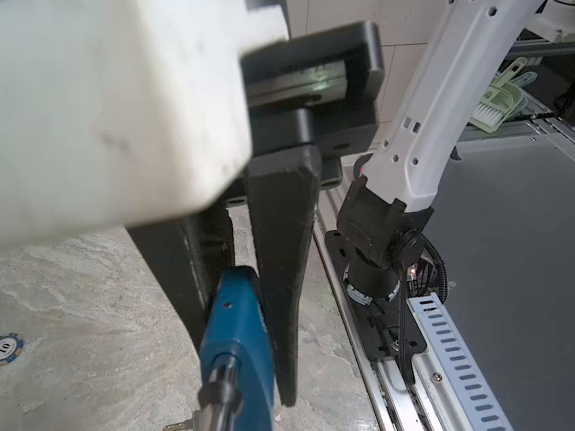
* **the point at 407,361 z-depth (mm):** 408
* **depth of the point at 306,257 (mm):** 109
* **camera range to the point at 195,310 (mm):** 111
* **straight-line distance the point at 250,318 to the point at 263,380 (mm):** 17
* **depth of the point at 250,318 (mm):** 103
